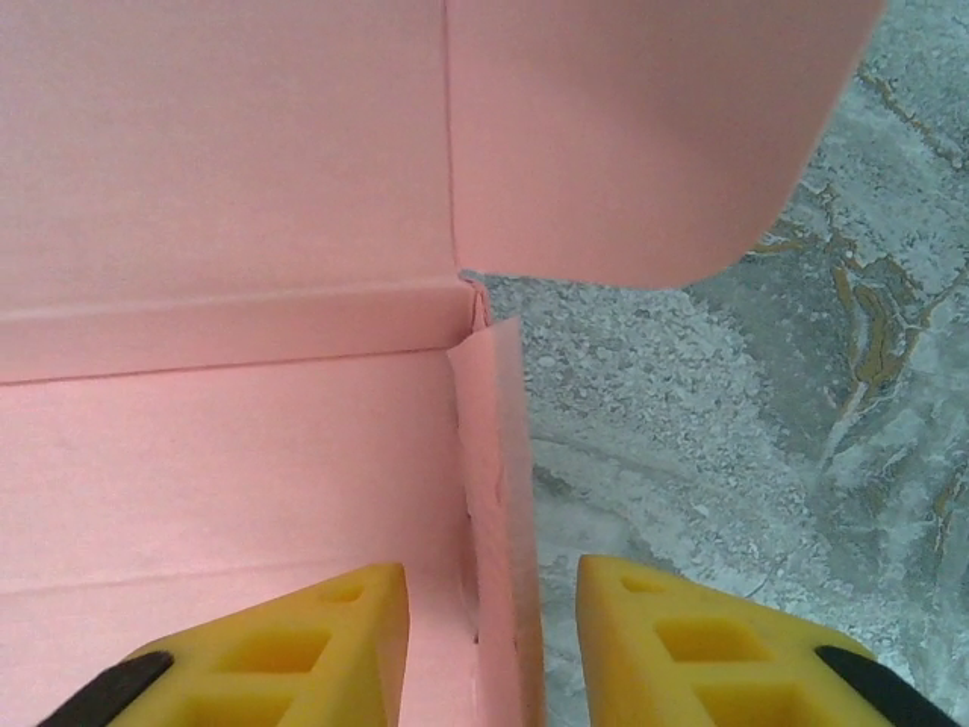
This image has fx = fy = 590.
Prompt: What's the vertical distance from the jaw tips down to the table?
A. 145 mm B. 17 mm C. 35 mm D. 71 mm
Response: C. 35 mm

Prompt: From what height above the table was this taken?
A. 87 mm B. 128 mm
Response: B. 128 mm

